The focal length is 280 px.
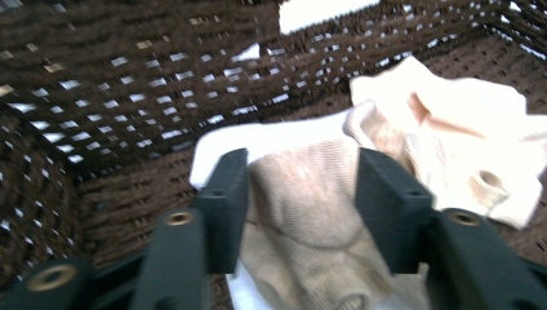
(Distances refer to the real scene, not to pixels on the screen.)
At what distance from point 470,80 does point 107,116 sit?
9.78 inches

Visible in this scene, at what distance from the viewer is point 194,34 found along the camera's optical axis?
0.470 ft

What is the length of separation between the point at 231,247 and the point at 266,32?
127 mm

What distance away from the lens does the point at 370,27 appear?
18.9cm

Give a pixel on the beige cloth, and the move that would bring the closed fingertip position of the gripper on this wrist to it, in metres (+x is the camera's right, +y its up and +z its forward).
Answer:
[303, 226], offset (0.001, -0.018, -0.015)

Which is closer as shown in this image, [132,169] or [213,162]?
[213,162]

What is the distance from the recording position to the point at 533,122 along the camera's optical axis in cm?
17.6

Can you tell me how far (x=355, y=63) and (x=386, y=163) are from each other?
147 mm

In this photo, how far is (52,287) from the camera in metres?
0.050

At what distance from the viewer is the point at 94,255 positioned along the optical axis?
15.8 centimetres

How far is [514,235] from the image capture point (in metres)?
0.164

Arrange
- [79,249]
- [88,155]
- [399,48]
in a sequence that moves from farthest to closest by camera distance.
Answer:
1. [399,48]
2. [88,155]
3. [79,249]

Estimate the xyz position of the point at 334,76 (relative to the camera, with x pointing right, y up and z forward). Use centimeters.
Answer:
(4.6, 6.0, 21.3)

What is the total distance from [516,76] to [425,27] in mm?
91

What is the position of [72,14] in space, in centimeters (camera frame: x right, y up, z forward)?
(-8.3, 5.8, 11.4)

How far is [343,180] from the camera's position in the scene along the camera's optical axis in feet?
0.326

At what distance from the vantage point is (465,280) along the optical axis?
0.163ft

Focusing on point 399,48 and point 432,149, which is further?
point 399,48
